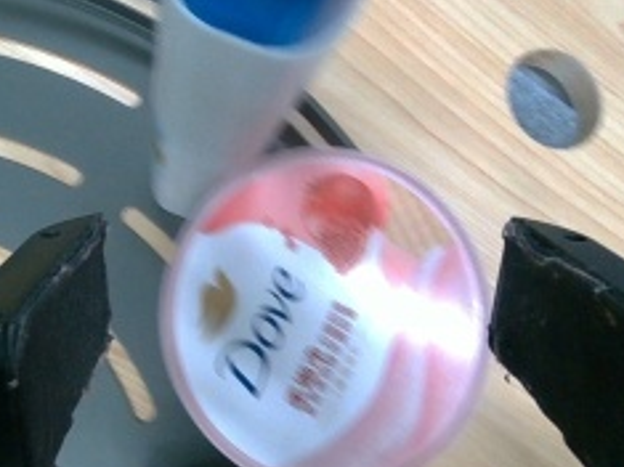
far object the surface at (540, 80) vs the surface at (288, 415): The surface at (540, 80).
the Dove jar at (327, 319) z distance from camera: 163 millimeters.
direct distance the Dove jar at (327, 319)–the surface at (365, 465): 40 millimeters.
larger camera distance the surface at (224, 303) or the surface at (205, 70): The surface at (224, 303).
range to the surface at (365, 465): 160 millimeters.
the surface at (394, 433) depth (from camera): 163 millimeters.
distance between the surface at (205, 70) and the surface at (288, 415): 97 millimeters.
